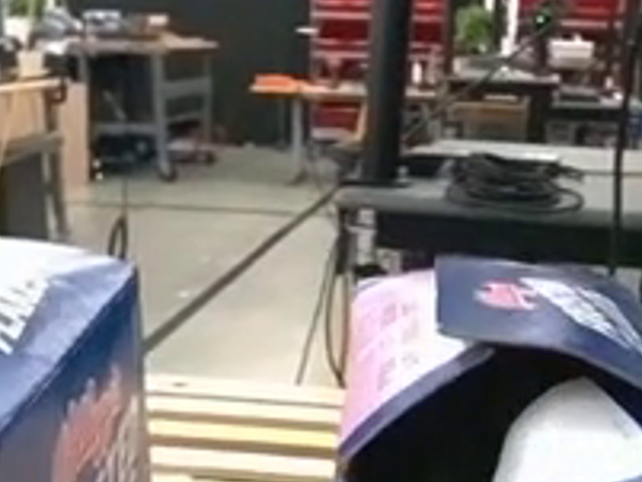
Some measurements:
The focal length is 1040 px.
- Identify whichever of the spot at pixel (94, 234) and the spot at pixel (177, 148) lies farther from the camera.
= spot at pixel (177, 148)
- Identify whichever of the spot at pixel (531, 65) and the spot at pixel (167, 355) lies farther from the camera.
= spot at pixel (531, 65)
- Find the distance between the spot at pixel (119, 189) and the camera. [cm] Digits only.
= 617
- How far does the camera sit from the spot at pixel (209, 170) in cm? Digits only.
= 644
